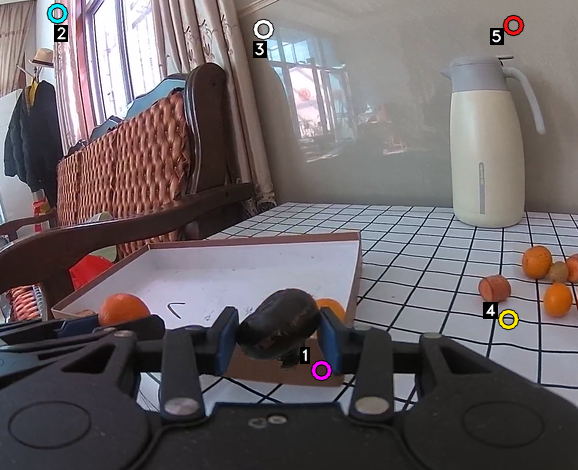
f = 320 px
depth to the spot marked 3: 71.6 centimetres.
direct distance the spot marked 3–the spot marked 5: 59.7 centimetres.
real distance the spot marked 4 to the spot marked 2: 263.6 centimetres.
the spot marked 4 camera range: 23.6 centimetres.
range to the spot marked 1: 21.1 centimetres.
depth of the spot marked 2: 137.2 centimetres.
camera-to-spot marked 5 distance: 38.8 centimetres.
